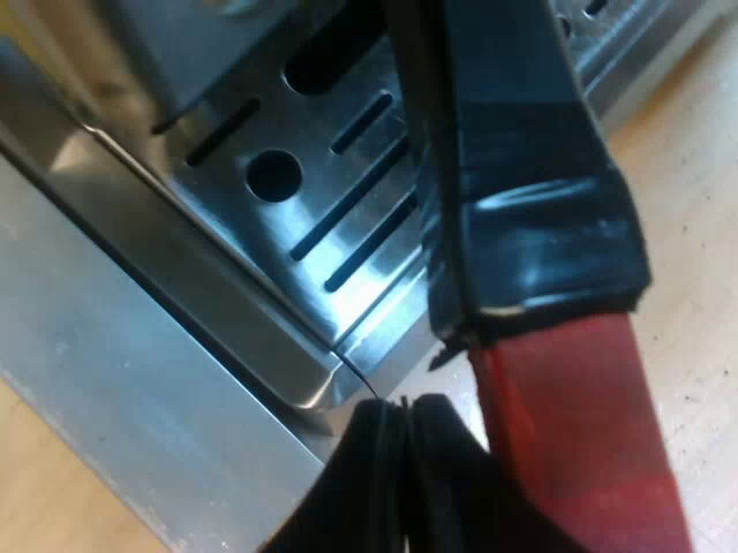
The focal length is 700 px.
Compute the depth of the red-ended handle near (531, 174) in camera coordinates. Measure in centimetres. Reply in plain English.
The range from the camera to the red-ended handle near (531, 174) is 9.2 centimetres.
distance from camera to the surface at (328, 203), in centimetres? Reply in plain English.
Along the camera's viewing axis, the surface at (328, 203) is 23.2 centimetres out.
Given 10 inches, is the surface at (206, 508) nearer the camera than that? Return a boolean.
true
